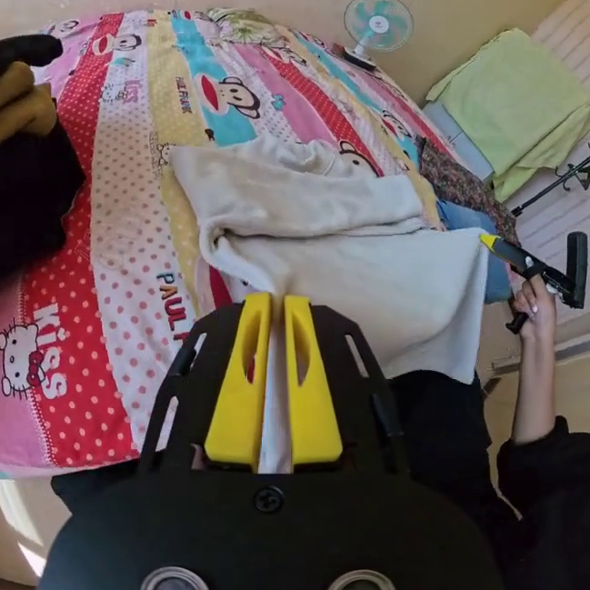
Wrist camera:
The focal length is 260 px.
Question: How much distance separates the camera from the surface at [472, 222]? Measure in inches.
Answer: ~31.5 inches

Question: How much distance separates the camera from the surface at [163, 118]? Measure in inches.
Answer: ~17.9 inches

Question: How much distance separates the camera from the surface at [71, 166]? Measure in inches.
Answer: ~11.3 inches

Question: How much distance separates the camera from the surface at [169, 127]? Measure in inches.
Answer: ~17.8 inches

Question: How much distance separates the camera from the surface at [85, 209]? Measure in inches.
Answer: ~12.6 inches

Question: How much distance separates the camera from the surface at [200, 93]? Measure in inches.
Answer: ~21.3 inches

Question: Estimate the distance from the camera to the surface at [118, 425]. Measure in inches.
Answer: ~9.7 inches

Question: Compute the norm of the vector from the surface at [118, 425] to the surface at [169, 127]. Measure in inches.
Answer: ~22.5 inches

